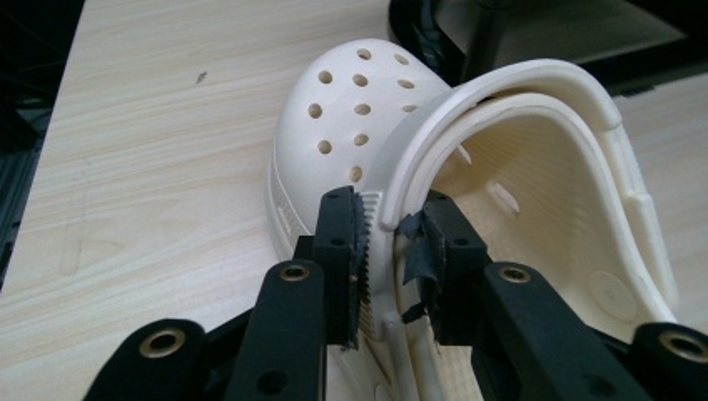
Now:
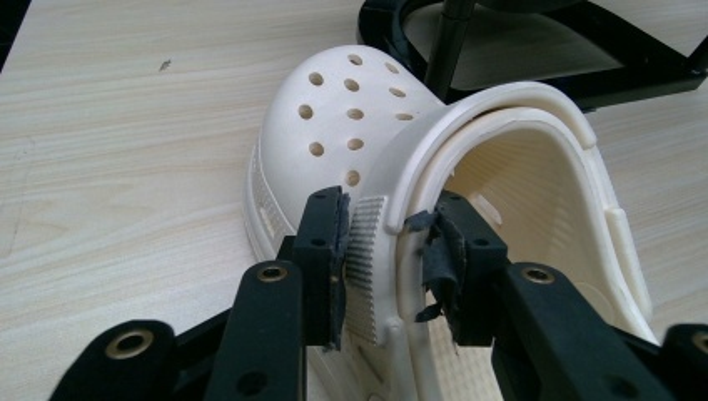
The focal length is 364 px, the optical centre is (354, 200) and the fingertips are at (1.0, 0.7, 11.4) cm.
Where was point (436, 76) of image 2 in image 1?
[475, 66]
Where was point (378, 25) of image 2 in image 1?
[408, 17]
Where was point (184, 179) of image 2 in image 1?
[226, 191]
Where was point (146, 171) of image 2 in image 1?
[190, 185]
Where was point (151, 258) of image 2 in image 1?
[201, 271]
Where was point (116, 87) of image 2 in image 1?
[158, 103]
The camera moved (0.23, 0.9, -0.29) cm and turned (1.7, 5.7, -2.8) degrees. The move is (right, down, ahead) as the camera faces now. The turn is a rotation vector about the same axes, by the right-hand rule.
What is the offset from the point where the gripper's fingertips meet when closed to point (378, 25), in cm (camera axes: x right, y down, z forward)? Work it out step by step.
Match in image 1: (408, 17)
Lens distortion: small
Without the rotation = (408, 17) rotated by (-1.7, -5.7, 2.8) degrees = (379, 34)
Shift in y = 34 - 25 = 9 px, too small to triangulate
Depth ~ 31.5 cm
Right of the camera ~ 2.1 cm
Down from the camera ~ -15.3 cm
From the fingertips = (right, down, depth) - fingertips = (2.1, -15.3, 31.5) - (1.0, 0.7, 11.4) = (1.1, -16.0, 20.1) cm
Would closing now pinch that exact spot? no
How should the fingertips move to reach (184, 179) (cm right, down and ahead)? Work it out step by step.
Match in image 1: (226, 191)
Lens distortion: small
Without the rotation = (226, 191) rotated by (-1.7, -5.7, 2.8) degrees = (184, 194)
Shift in y = 194 - 179 = 15 px
Pixels from centre = 194 - 200 = -6 px
Depth = (focal length * move down - pixels from centre * move ahead) / shift = (364 * 0.9 - (-6) * (-0.29)) / 15 = (327.6 - 1.74) / 15 = 325.86 / 15 = 21.7 cm
Right of the camera = (x - centre x) * depth / focal length = (184 - 354) * 21.7 / 364 = -10.1 cm
Down from the camera = (y - centre y) * depth / focal length = (179 - 200) * 21.7 / 364 = -1.3 cm
From the fingertips = (right, down, depth) - fingertips = (-10.1, -1.3, 21.7) - (1.0, 0.7, 11.4) = (-11.1, -2.0, 10.3) cm
Would closing now pinch that exact spot? no
